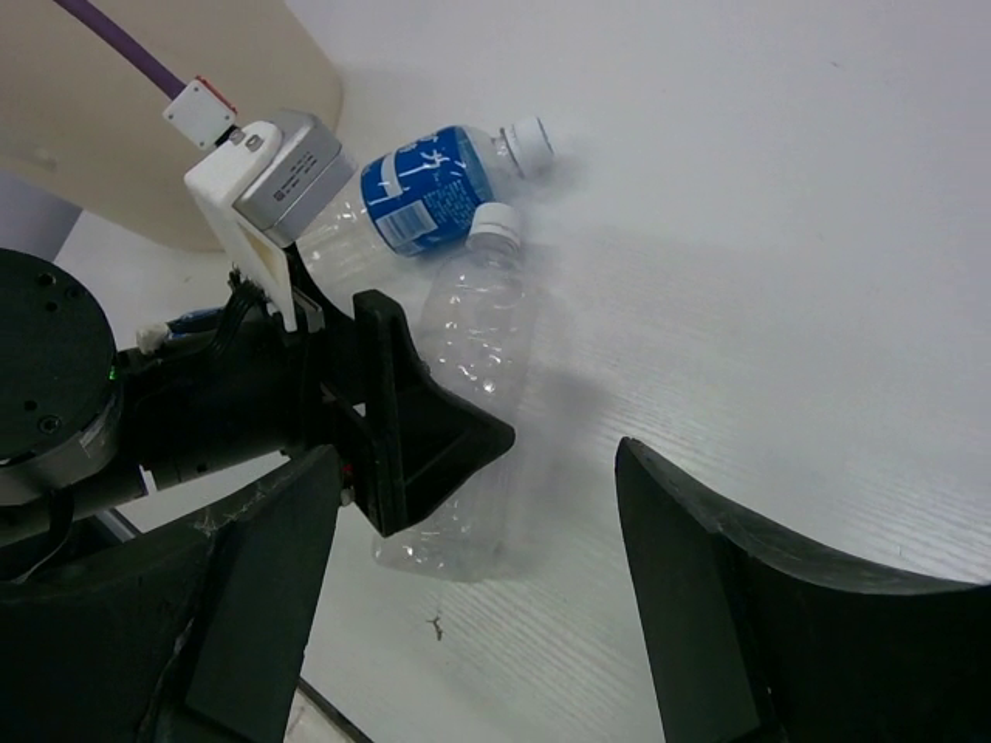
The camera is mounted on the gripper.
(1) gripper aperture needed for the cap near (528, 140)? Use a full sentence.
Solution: To fit around the cap near (528, 140), the fingers should spread 2.3 centimetres.
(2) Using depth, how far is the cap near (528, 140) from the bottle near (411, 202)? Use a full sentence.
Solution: The 3D distance between the cap near (528, 140) and the bottle near (411, 202) comes to 7.9 centimetres.
